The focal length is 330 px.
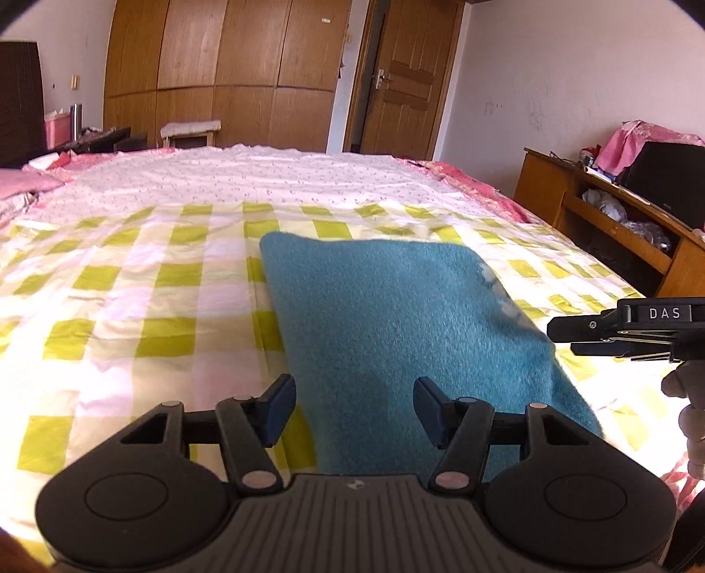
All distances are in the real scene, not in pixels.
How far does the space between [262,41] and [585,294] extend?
2.250 metres

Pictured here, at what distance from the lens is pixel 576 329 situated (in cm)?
18.4

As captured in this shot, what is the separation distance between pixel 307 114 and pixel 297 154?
4.001ft

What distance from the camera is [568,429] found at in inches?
2.91

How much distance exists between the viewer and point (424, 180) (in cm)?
100.6

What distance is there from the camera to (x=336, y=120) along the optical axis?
246.2 centimetres

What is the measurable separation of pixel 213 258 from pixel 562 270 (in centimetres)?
63.3

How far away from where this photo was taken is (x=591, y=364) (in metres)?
0.334

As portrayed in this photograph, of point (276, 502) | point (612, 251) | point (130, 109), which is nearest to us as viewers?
point (276, 502)

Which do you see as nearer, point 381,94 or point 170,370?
point 170,370

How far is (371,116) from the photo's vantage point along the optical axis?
2.440 meters

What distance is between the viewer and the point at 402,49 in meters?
2.129

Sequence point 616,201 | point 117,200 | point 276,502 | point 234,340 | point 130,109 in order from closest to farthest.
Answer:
1. point 276,502
2. point 234,340
3. point 117,200
4. point 616,201
5. point 130,109

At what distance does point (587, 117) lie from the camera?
1376 millimetres

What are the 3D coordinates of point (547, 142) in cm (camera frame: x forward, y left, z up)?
(173.2, -129.8, 110.6)

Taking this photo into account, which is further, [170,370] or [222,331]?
[222,331]

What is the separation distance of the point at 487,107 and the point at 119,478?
3005mm

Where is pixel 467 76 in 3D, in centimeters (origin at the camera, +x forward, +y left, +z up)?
(237.0, -104.4, 213.2)

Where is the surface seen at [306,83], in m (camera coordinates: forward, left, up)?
(1.842, 0.327, 1.519)

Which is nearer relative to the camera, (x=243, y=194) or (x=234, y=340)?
(x=234, y=340)

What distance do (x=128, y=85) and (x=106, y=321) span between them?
229.3 centimetres

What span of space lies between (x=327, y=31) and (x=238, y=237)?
212.1 centimetres

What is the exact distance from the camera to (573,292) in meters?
0.508
